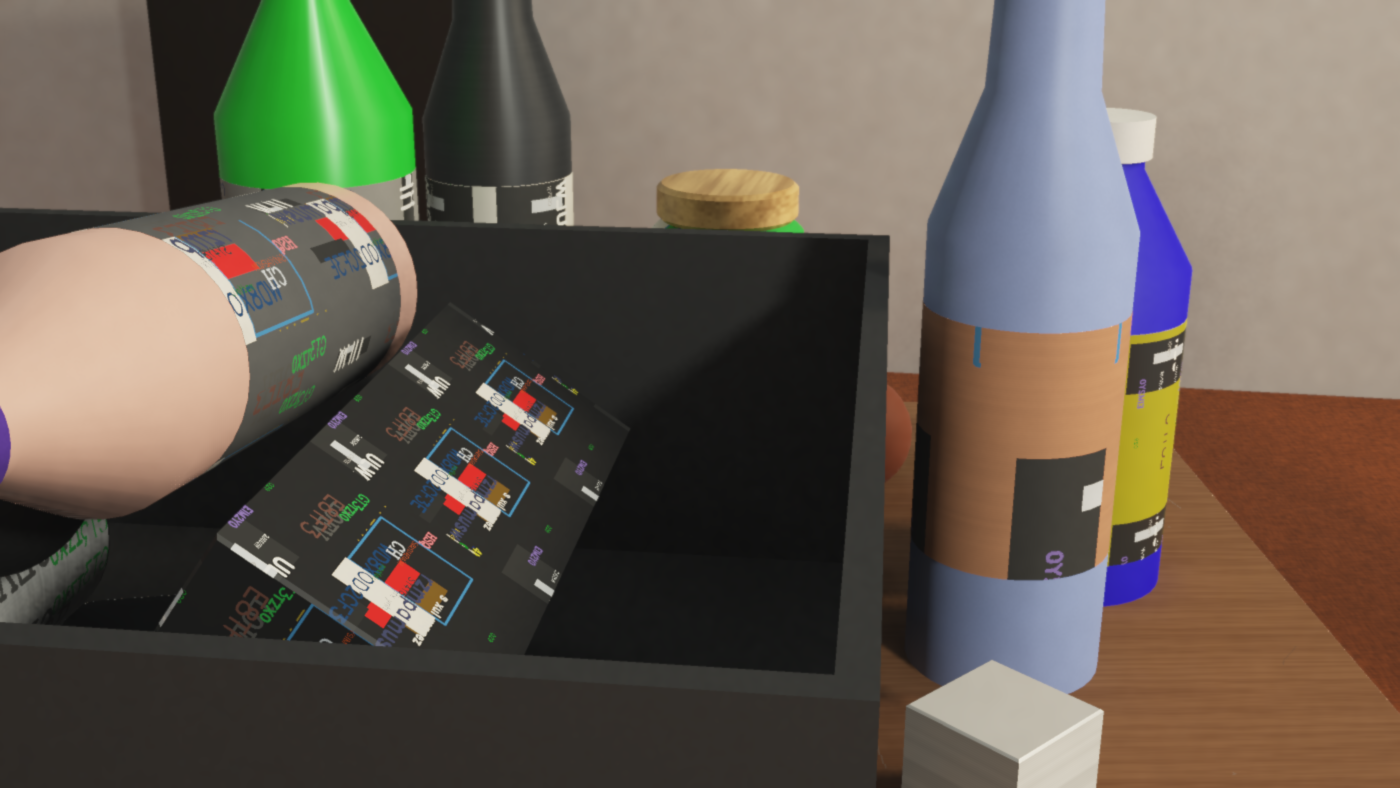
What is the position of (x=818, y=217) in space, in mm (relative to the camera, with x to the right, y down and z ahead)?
(266, -395, 3439)

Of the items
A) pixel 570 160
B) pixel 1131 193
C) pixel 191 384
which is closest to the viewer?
pixel 191 384

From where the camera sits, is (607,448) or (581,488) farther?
(607,448)

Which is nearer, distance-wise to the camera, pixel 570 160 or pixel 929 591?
pixel 929 591

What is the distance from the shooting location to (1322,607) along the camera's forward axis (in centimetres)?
242.5

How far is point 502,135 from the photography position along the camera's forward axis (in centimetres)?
59.9

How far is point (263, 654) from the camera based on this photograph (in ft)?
0.787

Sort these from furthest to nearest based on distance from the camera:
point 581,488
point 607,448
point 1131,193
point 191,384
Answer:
point 1131,193, point 607,448, point 581,488, point 191,384

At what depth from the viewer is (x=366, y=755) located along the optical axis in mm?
241

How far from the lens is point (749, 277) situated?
51.2 cm

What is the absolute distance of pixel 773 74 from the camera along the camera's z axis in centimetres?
335.2

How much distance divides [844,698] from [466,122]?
0.416m

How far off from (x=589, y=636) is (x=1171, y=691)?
0.591 feet

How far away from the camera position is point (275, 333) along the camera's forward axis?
36.8 centimetres

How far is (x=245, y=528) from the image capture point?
307 millimetres

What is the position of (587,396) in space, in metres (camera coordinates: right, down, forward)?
(-0.039, 0.001, 0.533)

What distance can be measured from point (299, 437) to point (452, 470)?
0.636ft

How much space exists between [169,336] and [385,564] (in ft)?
0.219

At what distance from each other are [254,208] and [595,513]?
0.613 feet

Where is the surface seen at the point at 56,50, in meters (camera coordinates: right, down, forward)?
(-1.509, -0.806, 3.600)

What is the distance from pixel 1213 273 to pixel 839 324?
3.032m

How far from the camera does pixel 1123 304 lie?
42.9cm

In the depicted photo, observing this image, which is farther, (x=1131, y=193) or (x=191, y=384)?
(x=1131, y=193)
